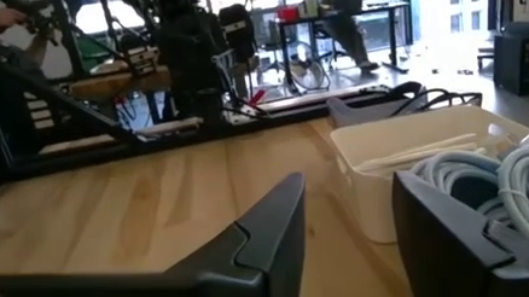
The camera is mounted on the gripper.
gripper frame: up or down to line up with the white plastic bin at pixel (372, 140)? down
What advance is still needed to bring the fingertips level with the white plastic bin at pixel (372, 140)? 351 mm
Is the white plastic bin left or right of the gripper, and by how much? right by 52 mm
